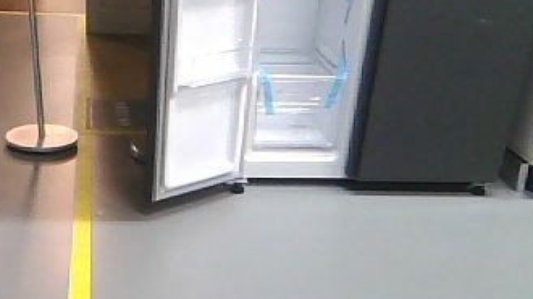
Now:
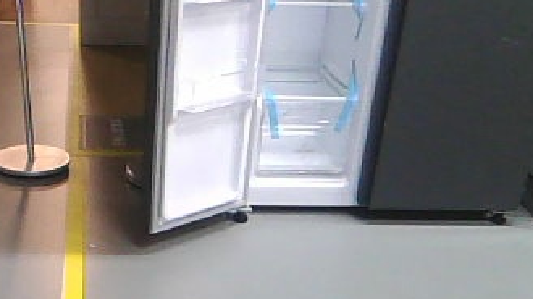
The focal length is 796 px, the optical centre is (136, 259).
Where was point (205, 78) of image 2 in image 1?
[204, 54]
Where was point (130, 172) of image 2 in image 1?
[134, 148]
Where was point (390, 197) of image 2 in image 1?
[377, 170]
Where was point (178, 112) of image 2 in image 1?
[178, 87]
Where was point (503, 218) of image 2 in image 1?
[483, 190]
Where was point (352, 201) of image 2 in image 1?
[342, 173]
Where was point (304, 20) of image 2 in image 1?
[297, 4]
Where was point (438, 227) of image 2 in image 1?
[421, 197]
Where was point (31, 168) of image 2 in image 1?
[42, 145]
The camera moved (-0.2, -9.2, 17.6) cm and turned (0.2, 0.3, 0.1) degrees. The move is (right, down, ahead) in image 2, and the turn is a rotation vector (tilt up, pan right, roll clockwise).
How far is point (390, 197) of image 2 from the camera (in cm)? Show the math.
Match in image 1: (377, 170)
Lens distortion: small
With the camera's turn undone = (377, 170) rotated by (-0.2, -0.3, -0.1) degrees = (372, 173)
Disparity in y = 173 - 197 = -24 px
Pixels from centre = 173 - 259 = -86 px
Depth = (focal length * move down - pixels from centre * move ahead) / disparity = (796 * (-9.2) - (-86) * 17.6) / (-24) = (-7323.2 - (-1513.6)) / (-24) = -5809.6 / (-24) = 242.1 cm
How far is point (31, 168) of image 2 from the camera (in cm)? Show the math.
Match in image 1: (42, 145)
Lens distortion: small
With the camera's turn undone = (42, 145) rotated by (-0.2, -0.3, -0.1) degrees = (38, 148)
Disparity in y = 148 - 168 = -20 px
Pixels from centre = 148 - 259 = -111 px
Depth = (focal length * move down - pixels from centre * move ahead) / disparity = (796 * (-9.2) - (-111) * 17.6) / (-20) = (-7323.2 - (-1953.6)) / (-20) = -5369.6 / (-20) = 268.5 cm
